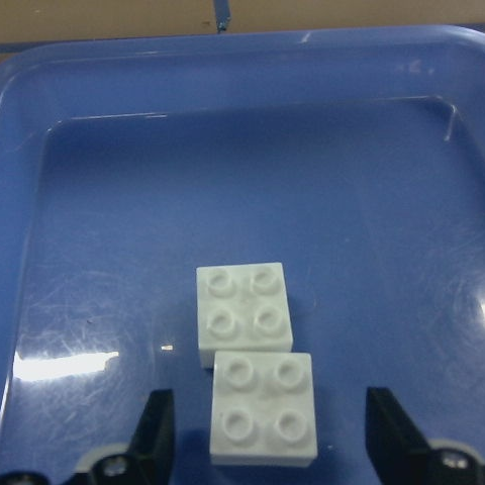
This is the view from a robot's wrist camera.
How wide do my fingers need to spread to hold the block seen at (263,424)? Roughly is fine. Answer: about 0.03 m
